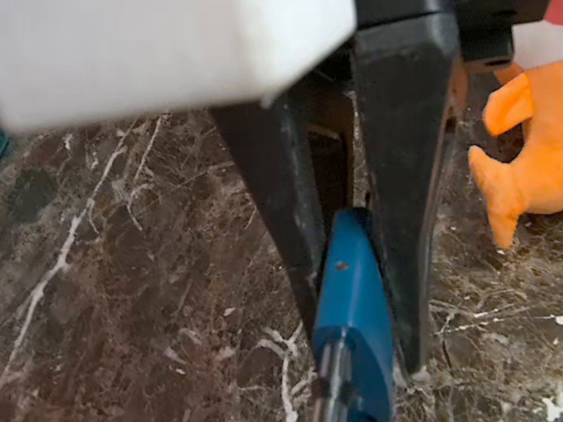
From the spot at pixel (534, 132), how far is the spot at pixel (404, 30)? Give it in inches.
Roughly 11.0 in.

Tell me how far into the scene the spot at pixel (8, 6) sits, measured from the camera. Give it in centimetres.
Roughly 4.9 cm.

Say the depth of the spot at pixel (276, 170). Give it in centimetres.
Roughly 11.9 cm.

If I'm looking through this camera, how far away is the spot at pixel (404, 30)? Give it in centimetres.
Roughly 10.2 cm.

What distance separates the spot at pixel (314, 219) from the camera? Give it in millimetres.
Roughly 123 mm.

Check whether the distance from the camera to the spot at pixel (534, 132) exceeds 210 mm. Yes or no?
Yes.

